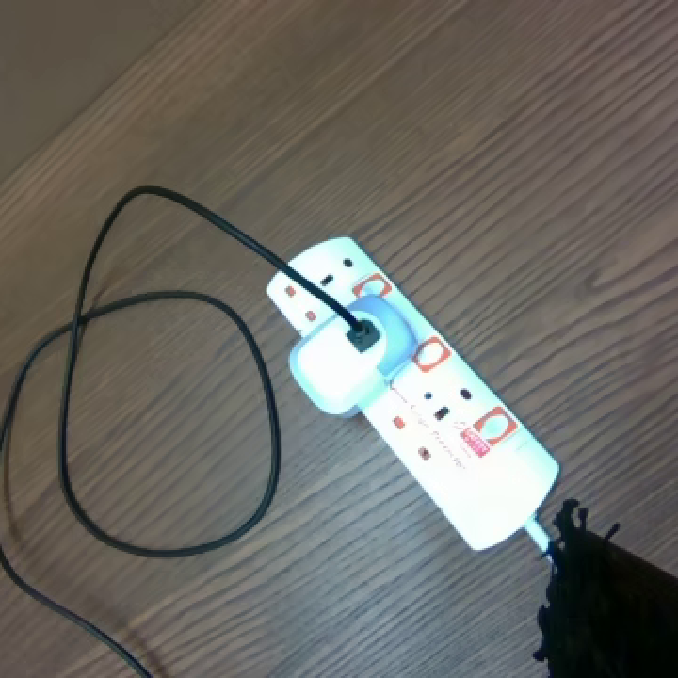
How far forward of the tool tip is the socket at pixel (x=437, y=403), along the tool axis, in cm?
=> 23.3
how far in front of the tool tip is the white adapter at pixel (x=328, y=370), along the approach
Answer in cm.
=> 23.6
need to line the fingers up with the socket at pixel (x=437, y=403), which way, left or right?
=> right
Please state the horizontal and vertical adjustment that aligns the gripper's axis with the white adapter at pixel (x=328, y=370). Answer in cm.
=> 3.6 right; 8.9 down
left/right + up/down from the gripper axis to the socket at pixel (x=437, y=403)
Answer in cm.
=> 10.0 right; 11.0 down
